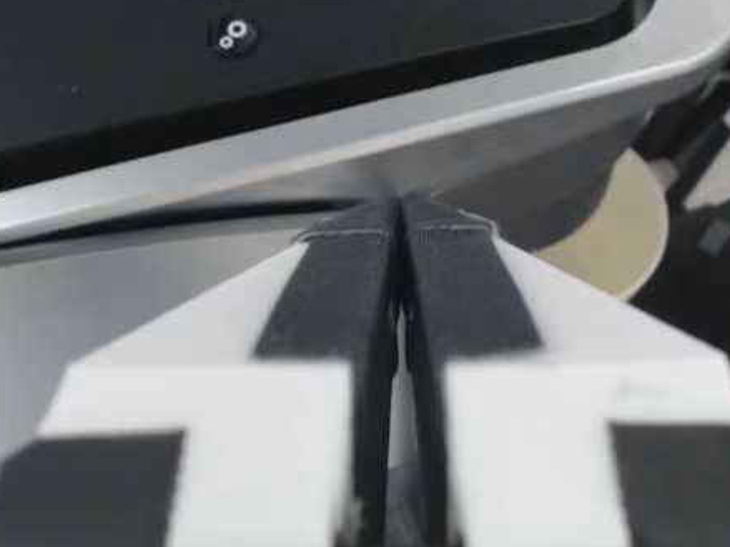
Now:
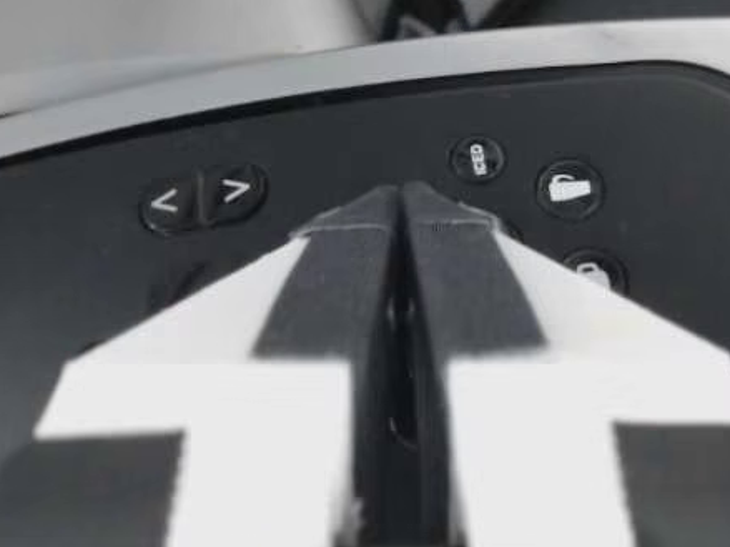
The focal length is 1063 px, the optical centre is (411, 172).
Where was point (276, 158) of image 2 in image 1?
out of view
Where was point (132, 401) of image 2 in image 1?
on the gripper
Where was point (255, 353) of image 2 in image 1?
on the gripper
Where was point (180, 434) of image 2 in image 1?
on the gripper
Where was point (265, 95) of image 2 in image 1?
out of view
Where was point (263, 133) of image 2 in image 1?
out of view
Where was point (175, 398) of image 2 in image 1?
on the gripper
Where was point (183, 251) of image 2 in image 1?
out of view
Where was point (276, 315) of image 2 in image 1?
on the gripper
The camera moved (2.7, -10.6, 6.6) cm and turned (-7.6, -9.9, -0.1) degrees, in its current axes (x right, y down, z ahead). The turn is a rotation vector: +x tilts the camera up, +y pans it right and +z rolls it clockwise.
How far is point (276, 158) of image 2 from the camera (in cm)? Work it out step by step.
Match in image 1: out of view, so can't triangulate
Estimated depth ≈ 16.9 cm
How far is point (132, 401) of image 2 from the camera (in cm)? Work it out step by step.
Match in image 1: it moves with the camera, so can't triangulate
Estimated depth ≈ 6.5 cm
